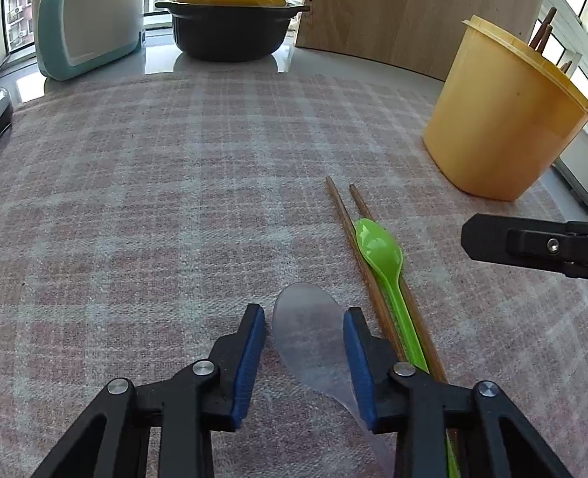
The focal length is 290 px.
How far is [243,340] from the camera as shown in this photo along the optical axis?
9.0cm

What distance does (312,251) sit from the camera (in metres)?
0.15

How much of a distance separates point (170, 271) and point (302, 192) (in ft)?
0.31

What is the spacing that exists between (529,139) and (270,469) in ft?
0.88

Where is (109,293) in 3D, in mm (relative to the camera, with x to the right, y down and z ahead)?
(-90, 26, 117)

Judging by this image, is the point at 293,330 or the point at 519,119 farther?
the point at 519,119

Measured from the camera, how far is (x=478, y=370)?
12.7 centimetres

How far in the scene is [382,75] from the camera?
37.2cm

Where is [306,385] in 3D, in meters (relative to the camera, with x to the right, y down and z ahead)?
(0.005, 0.063, 0.113)

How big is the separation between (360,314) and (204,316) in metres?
0.07

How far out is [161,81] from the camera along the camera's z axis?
0.788 feet

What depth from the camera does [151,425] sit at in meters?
0.06

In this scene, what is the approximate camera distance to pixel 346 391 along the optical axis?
0.11 m

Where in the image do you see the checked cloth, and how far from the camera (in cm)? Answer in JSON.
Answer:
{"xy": [151, 207], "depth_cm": 15.0}

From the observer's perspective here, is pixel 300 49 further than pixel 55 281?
Yes

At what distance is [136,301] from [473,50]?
0.922ft

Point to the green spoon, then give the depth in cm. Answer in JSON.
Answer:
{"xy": [378, 251], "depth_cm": 15.0}

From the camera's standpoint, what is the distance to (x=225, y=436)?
0.305 feet

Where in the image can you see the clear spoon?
(309, 334)

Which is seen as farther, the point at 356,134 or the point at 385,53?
the point at 385,53
